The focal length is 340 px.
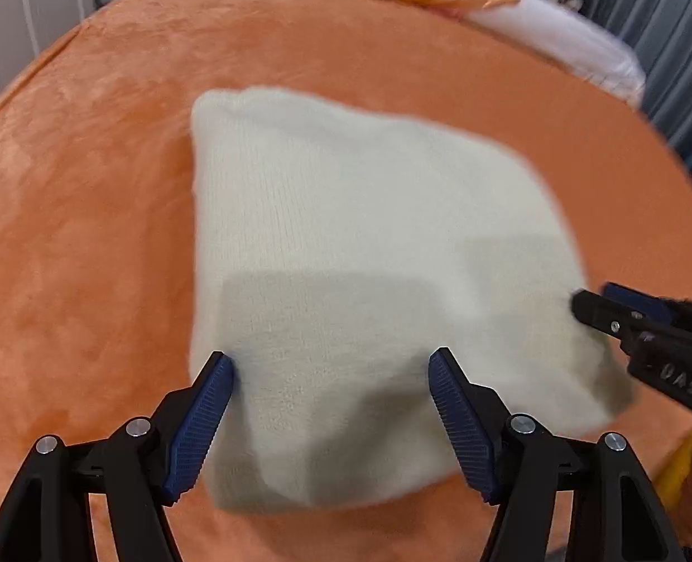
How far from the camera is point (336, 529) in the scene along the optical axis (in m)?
0.156

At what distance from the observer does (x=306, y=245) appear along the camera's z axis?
0.583ft

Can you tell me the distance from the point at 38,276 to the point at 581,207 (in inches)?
22.13

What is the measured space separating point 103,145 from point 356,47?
0.393 metres

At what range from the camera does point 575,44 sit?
0.704m

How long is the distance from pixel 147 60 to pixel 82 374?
429mm

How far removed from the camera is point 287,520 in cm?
15.6

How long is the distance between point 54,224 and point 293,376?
24.5 cm

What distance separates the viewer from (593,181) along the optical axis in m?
0.400

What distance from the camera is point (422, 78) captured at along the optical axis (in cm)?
43.3

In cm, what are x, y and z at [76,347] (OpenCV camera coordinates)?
(-17.3, 4.5, 17.3)

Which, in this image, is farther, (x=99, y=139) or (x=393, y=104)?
(x=393, y=104)

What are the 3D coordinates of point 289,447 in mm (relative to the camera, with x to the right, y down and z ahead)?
(-24, 73, 138)

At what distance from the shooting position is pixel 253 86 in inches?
13.67

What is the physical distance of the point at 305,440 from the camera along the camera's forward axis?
5.51 inches

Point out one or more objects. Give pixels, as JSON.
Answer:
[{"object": "folded cream knit garment", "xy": [359, 251]}]

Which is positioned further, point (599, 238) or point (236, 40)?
point (236, 40)

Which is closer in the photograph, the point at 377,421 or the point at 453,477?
the point at 377,421
